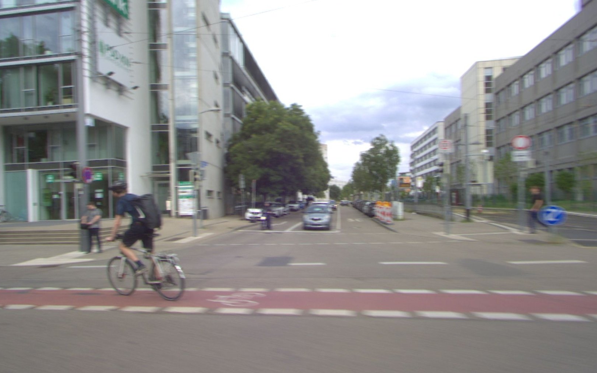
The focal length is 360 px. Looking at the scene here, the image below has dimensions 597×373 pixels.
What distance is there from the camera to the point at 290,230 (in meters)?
21.2

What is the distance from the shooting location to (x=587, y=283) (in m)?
6.36

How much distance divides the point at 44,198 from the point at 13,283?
21546mm

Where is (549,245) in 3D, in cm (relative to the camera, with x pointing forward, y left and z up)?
(1119, -760, -171)

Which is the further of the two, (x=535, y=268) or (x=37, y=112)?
(x=37, y=112)

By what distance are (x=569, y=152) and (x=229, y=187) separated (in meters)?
41.3

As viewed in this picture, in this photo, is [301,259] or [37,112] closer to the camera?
[301,259]

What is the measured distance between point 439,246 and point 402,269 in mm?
4465

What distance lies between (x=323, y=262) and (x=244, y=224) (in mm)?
14728

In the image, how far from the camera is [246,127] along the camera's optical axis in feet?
107

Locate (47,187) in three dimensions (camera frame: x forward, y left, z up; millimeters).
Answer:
(25409, 18179, -80)

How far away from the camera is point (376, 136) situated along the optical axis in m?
33.9

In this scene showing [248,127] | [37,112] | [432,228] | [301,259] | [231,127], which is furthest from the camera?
[231,127]

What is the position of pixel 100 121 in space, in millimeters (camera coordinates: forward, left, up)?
(24839, 13844, 4392)

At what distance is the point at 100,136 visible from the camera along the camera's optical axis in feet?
81.2

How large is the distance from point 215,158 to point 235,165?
1.95 meters

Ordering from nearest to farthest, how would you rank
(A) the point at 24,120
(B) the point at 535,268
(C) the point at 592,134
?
(B) the point at 535,268, (A) the point at 24,120, (C) the point at 592,134

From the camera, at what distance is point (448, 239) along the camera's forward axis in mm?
14079

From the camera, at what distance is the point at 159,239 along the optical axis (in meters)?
5.68

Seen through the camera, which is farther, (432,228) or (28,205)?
(28,205)

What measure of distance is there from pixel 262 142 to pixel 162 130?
8.06m

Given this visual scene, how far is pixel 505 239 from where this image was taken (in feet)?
43.2

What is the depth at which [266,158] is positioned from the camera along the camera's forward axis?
30.4m
